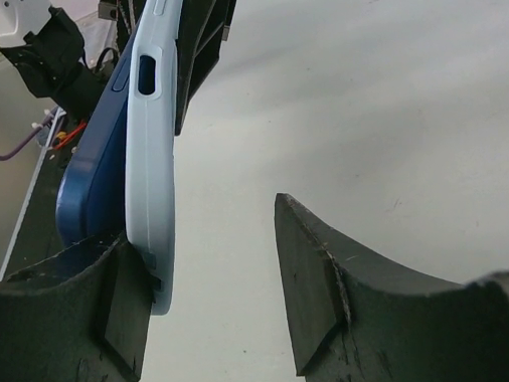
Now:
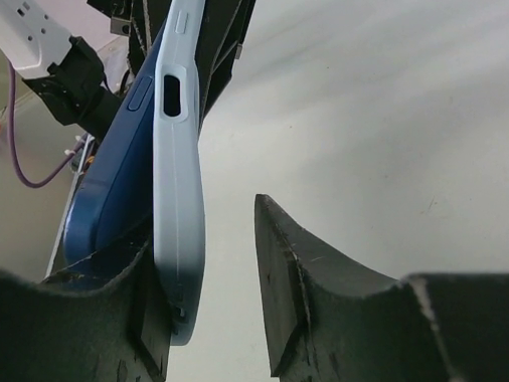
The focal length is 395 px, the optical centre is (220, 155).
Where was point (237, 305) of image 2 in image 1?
[207, 288]
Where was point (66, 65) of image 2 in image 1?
[45, 36]
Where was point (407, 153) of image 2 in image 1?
[376, 157]
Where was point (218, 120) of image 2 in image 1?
[196, 108]
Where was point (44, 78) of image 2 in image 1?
[21, 48]
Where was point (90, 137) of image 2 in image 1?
[60, 111]
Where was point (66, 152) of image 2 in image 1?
[34, 125]
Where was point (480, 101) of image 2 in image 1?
[444, 115]
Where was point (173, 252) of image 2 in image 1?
moved
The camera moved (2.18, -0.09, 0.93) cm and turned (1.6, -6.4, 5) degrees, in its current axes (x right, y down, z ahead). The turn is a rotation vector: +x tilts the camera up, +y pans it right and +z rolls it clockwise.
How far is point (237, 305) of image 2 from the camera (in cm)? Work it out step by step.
Same point in image 1: (207, 288)
Lens distortion: small
With the camera's turn undone = (207, 288) rotated by (-1.6, 6.4, -5) degrees = (264, 300)
Parallax in x = 264 - 237 = 27 px
Pixels from centre = 264 - 220 = 44 px
Depth = (focal length · move right - pixels from centre · move ahead) / parallax = (395 · 2.18 - 44 · 0.93) / 27 = (861.1 - 40.92) / 27 = 820.18 / 27 = 30.4 cm
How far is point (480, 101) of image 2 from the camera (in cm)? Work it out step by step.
Same point in image 1: (444, 115)
Lens distortion: small
With the camera's turn undone = (444, 115) rotated by (-1.6, 6.4, -5) degrees = (501, 101)
Parallax in x = 501 - 480 = 21 px
Pixels from centre = 501 - 220 = 281 px
Depth = (focal length · move right - pixels from centre · move ahead) / parallax = (395 · 2.18 - 281 · 0.93) / 21 = (861.1 - 261.33) / 21 = 599.77 / 21 = 28.6 cm
